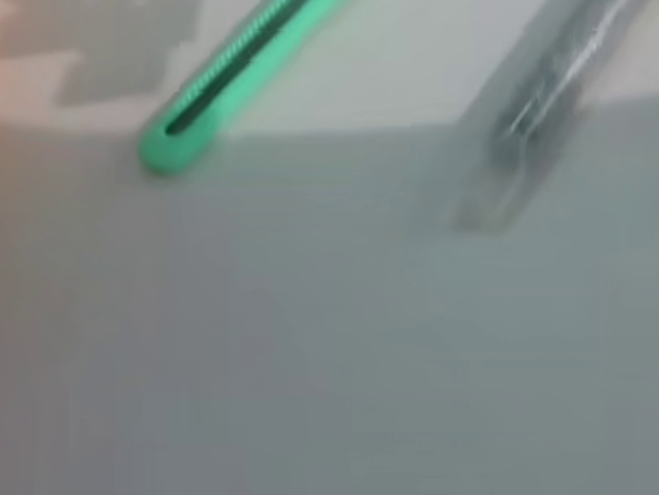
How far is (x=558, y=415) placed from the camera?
0.878 feet

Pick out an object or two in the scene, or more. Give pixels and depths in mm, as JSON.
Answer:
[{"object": "glue", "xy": [596, 4], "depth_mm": 318}, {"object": "knife", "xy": [291, 25], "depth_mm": 331}]

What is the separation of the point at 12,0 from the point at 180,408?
0.159 meters

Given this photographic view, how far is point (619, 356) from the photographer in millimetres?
274

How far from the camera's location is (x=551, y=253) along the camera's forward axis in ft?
0.952

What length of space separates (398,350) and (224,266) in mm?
52

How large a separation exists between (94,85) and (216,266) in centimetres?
7.8

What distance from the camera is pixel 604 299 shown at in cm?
28.2

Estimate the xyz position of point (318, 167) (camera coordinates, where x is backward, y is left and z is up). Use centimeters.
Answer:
(-31.4, 0.3, 2.2)

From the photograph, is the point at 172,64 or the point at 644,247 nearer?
the point at 644,247

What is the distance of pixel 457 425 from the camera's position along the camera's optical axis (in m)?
0.269

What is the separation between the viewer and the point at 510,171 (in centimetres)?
30.4

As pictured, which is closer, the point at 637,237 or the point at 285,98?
the point at 637,237

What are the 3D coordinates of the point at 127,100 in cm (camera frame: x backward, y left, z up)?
(-33.5, 5.9, 4.3)

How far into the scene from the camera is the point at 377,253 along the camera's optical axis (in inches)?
11.68

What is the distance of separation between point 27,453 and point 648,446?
144mm

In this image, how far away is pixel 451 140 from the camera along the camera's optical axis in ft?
1.024
